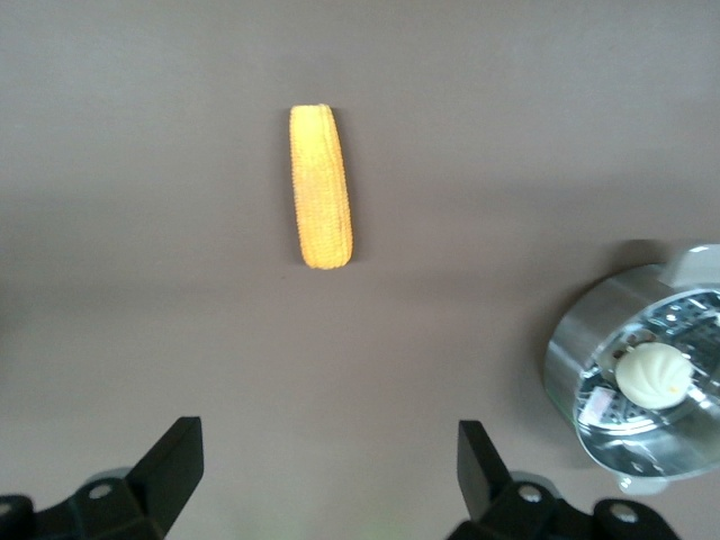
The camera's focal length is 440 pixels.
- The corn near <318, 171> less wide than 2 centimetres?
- nope
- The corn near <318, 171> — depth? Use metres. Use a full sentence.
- From where the picture was taken, the corn near <318, 171> is about 0.392 metres away.
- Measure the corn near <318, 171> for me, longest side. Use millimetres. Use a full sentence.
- The longest measurement of the corn near <318, 171> is around 149 millimetres.
